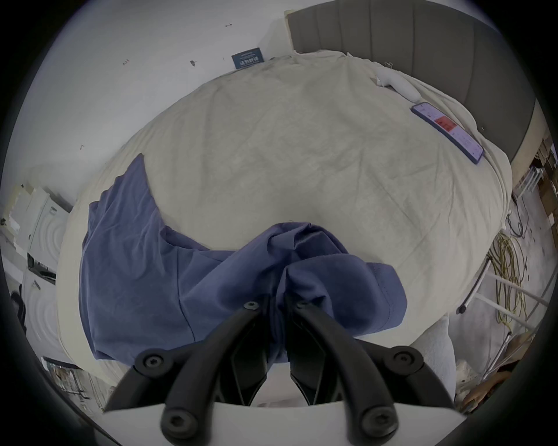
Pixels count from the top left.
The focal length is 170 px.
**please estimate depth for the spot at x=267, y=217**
16.2 centimetres

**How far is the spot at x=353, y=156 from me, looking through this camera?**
17.2 centimetres

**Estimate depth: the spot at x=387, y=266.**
11.5 centimetres

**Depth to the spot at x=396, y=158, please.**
15.8 centimetres

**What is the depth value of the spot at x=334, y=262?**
11.3 centimetres

